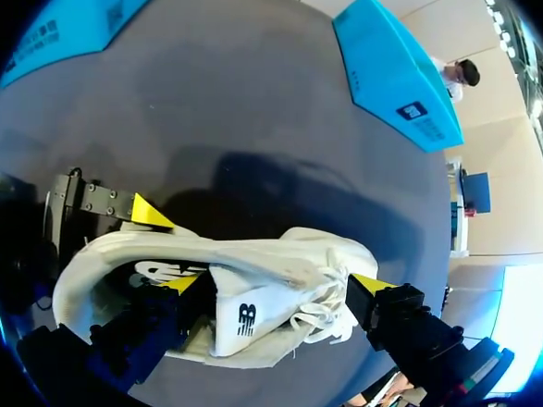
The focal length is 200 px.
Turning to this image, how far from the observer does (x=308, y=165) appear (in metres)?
0.233

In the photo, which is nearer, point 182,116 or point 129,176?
point 129,176

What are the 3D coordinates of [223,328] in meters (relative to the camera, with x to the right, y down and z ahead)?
(-0.023, 0.059, 0.077)

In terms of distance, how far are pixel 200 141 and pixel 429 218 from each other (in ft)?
1.851

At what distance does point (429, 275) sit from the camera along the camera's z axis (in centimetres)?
40.5

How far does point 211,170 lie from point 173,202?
48 mm

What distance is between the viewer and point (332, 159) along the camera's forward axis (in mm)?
252

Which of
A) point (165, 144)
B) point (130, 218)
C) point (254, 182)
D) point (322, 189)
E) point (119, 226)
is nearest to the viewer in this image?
point (130, 218)

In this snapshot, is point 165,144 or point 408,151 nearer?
point 165,144

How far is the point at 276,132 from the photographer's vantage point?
0.218 m

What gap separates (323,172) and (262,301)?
0.189 metres

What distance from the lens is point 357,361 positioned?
255 mm

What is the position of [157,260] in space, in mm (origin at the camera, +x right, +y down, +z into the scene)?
(-81, 40, 117)

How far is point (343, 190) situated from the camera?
25.6 cm

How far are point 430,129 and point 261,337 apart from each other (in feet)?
1.603

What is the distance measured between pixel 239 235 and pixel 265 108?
0.150 meters

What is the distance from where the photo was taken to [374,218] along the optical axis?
11.14 inches

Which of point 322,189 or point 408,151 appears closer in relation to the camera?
point 322,189

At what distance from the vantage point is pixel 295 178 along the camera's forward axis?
0.224 m

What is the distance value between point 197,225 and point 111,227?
0.291 feet

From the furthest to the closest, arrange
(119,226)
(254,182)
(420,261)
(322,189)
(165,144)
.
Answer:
(420,261) > (322,189) > (254,182) > (165,144) > (119,226)

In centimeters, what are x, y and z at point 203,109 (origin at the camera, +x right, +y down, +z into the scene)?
(-7.3, -10.0, 18.3)

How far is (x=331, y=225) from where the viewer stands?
0.792 feet
